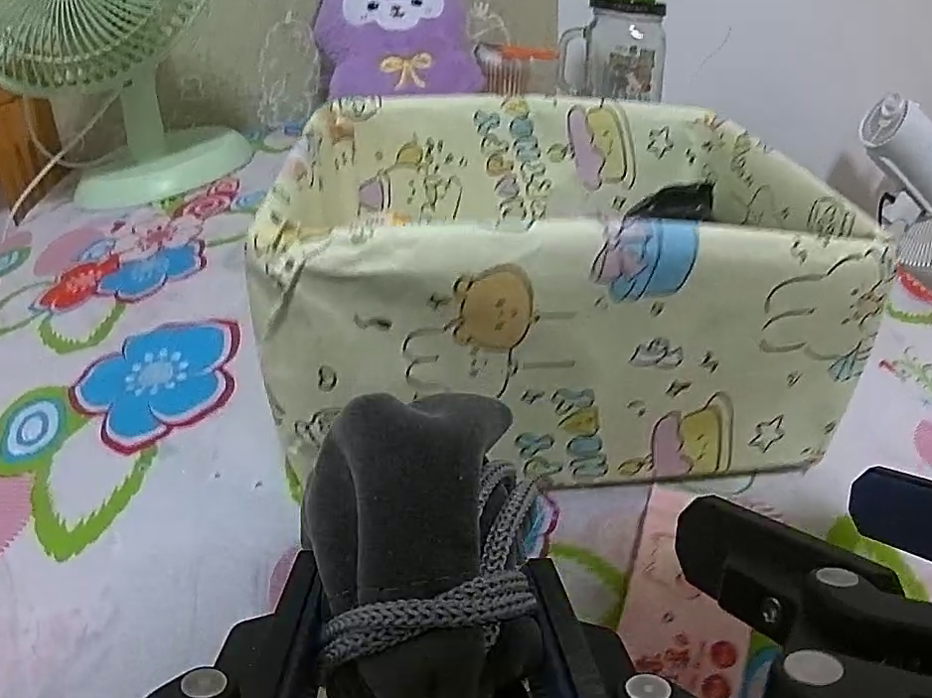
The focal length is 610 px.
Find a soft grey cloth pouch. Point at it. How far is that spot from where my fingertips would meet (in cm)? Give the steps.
Where the fingertips would meet: at (418, 571), depth: about 13.1 cm
Soft grey cloth pouch: at (399, 526), depth: about 8.9 cm
Ahead = object depth - fingertip depth = 8.9 - 13.1 = -4.2 cm
Right of the fingertips: about -0.3 cm
Down from the fingertips: about -1.8 cm
Distance = sqrt(ahead^2 + right^2 + down^2) = sqrt((-4.2)^2 + (-0.3)^2 + (-1.8)^2) = 4.6 cm
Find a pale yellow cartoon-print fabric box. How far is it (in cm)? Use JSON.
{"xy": [426, 244], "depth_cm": 14.0}
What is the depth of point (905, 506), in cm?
11.7
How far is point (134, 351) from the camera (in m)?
0.29
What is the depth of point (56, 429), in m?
0.25
